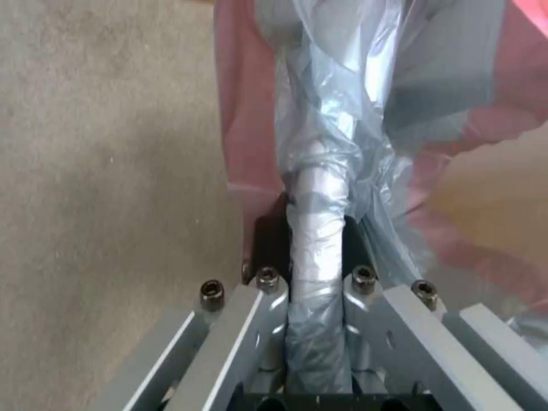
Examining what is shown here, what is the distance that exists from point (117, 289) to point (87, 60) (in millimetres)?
209

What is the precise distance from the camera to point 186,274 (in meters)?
0.317

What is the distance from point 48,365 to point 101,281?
73 millimetres

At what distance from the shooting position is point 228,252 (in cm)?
33.3

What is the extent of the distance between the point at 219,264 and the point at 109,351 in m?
0.130

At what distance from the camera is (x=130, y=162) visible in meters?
0.325

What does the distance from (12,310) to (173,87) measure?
0.802 ft

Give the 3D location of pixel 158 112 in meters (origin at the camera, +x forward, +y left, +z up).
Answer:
(0.341, 0.142, 0.087)

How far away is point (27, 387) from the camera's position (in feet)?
0.876

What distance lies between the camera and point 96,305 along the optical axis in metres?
0.293

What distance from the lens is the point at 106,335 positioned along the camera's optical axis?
0.290 metres

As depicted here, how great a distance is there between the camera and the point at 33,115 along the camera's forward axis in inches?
12.17

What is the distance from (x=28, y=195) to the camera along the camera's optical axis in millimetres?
295

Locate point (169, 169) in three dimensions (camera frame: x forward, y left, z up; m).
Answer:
(0.334, 0.126, 0.034)

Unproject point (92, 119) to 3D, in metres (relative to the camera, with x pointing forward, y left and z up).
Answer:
(0.322, 0.212, 0.077)

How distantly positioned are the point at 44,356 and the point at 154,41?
0.292 metres

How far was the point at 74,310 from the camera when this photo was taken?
0.288 meters

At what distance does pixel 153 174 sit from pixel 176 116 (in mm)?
63
